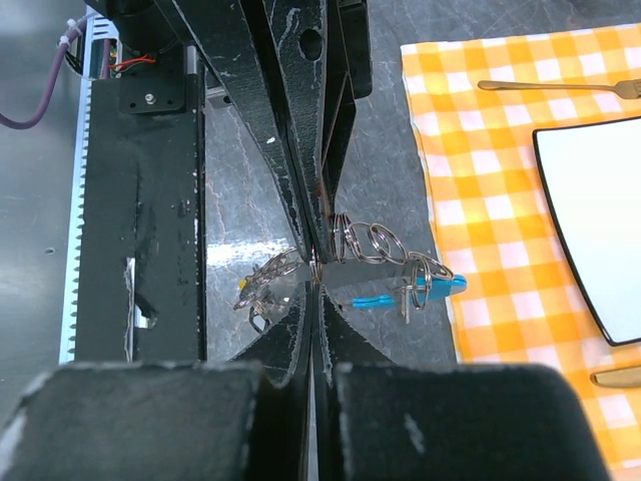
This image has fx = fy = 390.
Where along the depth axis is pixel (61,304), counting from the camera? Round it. I'd estimate 37 centimetres.
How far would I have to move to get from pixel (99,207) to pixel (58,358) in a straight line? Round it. Somewhere around 15 centimetres.
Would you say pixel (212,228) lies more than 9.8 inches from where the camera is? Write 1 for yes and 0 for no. 1
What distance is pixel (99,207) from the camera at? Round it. Close to 39 centimetres.
